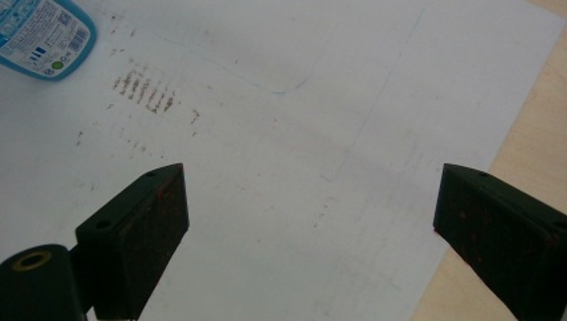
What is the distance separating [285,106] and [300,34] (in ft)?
0.238

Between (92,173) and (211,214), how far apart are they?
0.412 ft

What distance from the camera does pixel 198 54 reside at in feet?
0.933

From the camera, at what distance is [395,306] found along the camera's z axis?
24.1cm

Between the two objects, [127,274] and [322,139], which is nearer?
[127,274]

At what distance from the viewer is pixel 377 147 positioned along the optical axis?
0.259 metres

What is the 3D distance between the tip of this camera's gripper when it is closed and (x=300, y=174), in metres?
0.149

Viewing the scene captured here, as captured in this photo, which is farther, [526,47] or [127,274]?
[526,47]

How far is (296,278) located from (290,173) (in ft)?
0.301

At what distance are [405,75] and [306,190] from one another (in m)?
0.138

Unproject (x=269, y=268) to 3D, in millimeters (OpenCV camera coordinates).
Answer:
(-12, 94, 254)

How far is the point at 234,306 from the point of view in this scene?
0.829 feet

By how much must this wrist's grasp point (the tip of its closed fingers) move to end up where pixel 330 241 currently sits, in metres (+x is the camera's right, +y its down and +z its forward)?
(0.033, 0.064, 0.140)

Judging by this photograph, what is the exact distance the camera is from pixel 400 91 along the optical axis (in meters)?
0.263

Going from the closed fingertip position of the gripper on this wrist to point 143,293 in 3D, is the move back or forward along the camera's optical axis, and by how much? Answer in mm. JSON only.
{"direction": "back", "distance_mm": 41}

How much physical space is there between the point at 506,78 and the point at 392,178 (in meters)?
0.136

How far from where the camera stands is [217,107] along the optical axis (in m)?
0.276

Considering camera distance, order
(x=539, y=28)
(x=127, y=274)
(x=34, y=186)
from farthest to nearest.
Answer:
1. (x=34, y=186)
2. (x=539, y=28)
3. (x=127, y=274)

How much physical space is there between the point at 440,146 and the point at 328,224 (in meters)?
0.120

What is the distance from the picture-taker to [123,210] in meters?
0.068

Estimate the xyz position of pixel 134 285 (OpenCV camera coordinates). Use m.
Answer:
(-0.034, 0.029, 0.067)

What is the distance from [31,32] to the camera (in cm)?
24.1

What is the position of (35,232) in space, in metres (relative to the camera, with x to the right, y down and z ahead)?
(-0.238, 0.069, 0.277)

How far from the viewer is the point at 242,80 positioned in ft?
0.908

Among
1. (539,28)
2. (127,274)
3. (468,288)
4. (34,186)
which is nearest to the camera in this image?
(127,274)

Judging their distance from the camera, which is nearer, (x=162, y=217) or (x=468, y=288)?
(x=162, y=217)

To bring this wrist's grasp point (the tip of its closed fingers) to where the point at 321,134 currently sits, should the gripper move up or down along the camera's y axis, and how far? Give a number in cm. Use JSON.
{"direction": "up", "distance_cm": 3.0}
